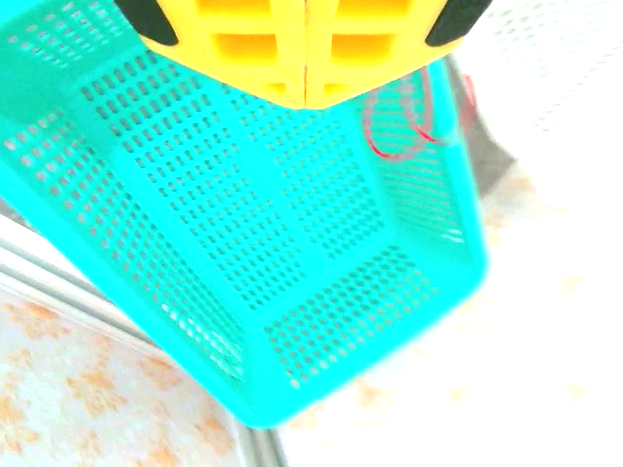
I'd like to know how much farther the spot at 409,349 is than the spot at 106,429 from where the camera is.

90 millimeters more distance.

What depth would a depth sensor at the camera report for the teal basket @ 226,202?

Around 355 millimeters.

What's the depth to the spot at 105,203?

Its depth is about 272 millimeters.

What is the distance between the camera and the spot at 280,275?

It's 409 millimeters away.

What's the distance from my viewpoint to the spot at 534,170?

I'd say 333 millimeters.

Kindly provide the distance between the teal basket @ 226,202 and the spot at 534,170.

That's roughly 266 millimeters.

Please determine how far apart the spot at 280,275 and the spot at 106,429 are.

That's roughly 206 millimeters.

